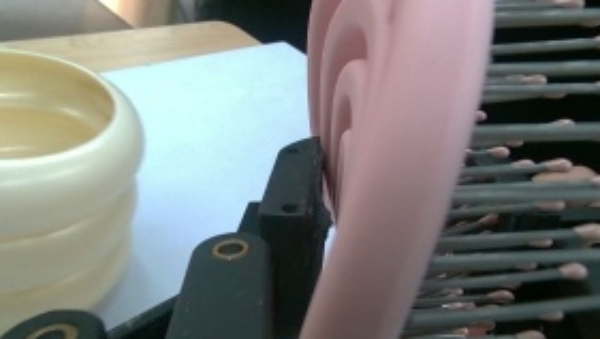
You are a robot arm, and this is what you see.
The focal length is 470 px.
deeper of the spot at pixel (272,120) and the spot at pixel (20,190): the spot at pixel (272,120)
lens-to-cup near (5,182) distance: 17.0 centimeters
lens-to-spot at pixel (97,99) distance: 22.9 centimeters
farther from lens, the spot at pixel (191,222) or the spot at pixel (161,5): the spot at pixel (161,5)
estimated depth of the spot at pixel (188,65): 47.0 centimeters
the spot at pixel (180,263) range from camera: 28.1 centimeters
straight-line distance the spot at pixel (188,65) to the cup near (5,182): 31.9 centimeters
